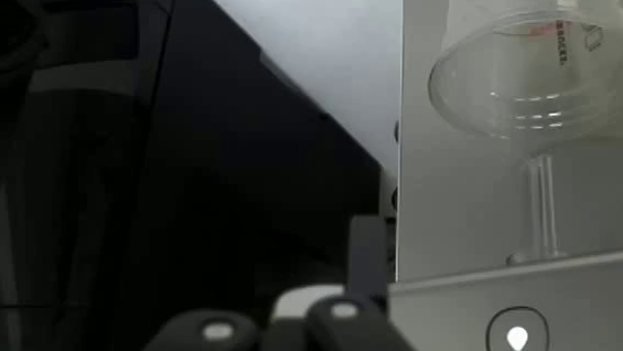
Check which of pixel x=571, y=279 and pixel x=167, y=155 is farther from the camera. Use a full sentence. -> Of pixel x=571, y=279 and pixel x=167, y=155, the more remote from the camera is pixel x=167, y=155.
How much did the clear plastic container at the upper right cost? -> Can't tell from the photo
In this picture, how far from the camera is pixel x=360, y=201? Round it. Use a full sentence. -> The depth of pixel x=360, y=201 is 27in.
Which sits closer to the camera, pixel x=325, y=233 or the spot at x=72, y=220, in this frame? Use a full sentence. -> Depth-wise, of pixel x=325, y=233 and the spot at x=72, y=220, the nearer is the spot at x=72, y=220.
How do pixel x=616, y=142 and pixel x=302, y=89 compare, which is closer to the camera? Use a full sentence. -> Depth-wise, of pixel x=616, y=142 and pixel x=302, y=89, the nearer is pixel x=616, y=142.
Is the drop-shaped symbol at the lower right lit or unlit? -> Lit
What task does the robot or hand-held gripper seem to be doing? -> It seems to be working at an appliance that has a lit drop symbol.
